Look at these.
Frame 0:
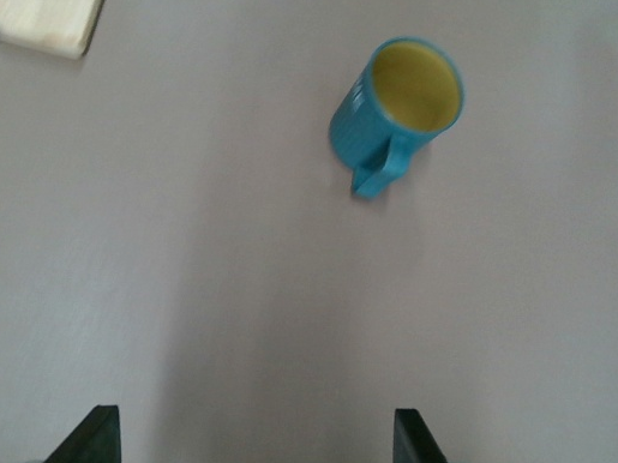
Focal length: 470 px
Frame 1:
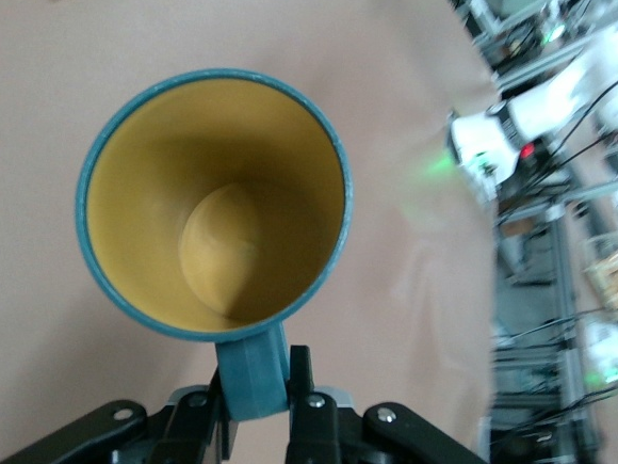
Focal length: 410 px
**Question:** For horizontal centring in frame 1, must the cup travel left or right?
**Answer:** Right

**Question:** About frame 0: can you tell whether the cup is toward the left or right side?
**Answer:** Right

